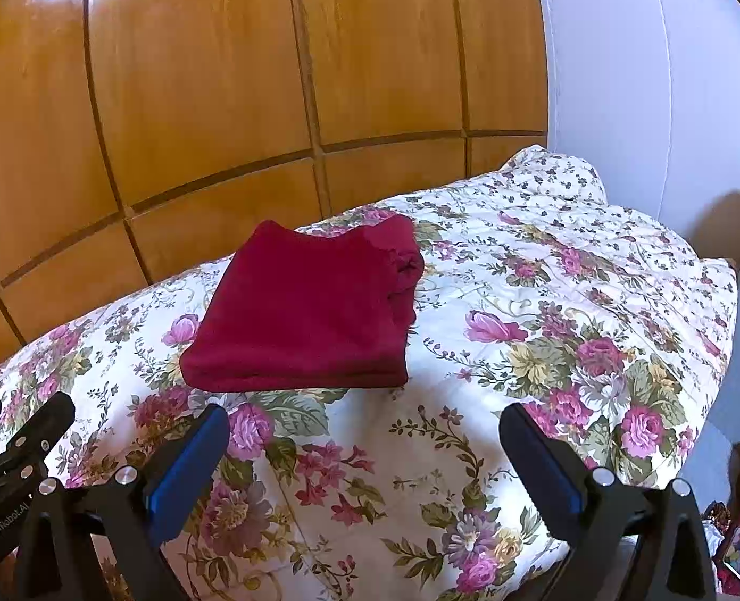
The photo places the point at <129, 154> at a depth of forty-one centimetres.
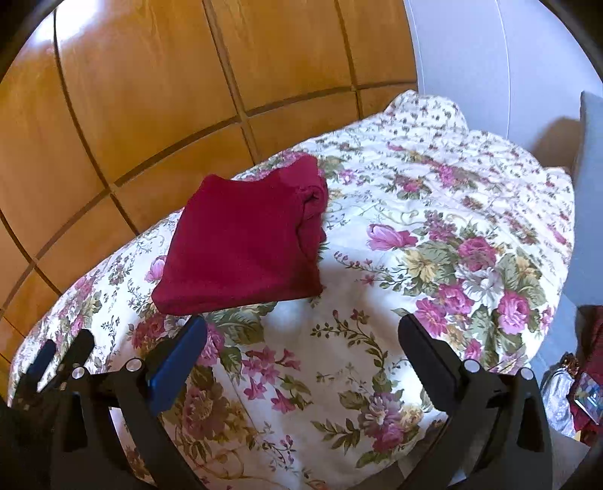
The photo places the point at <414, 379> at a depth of sixteen centimetres.
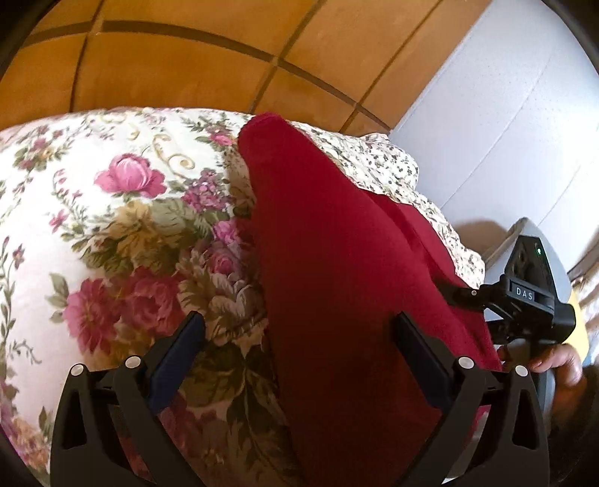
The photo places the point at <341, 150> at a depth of fifty-seven centimetres.
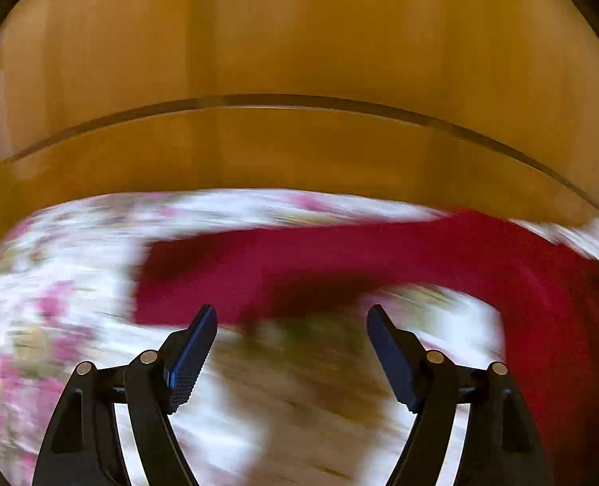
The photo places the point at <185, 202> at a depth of thirty-two centimetres.
